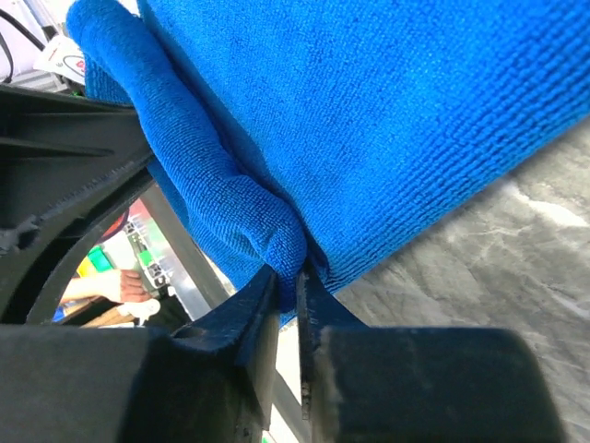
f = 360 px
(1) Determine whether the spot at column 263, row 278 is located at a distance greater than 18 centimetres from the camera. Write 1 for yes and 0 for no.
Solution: 0
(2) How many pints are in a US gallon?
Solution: 8 pints
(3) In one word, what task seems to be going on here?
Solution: Folding
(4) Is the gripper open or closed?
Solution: The gripper is closed, pinching some blue cloth.
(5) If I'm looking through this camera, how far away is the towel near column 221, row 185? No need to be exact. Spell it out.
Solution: thirteen centimetres
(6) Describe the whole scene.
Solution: Black gripper fingers are pinching a bright blue towel that lies on a grey, marble-patterned surface. In the background on the left, there is a person's hand among some blurry objects, including a few green ones.
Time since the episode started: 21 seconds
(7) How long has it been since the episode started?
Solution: 21 seconds
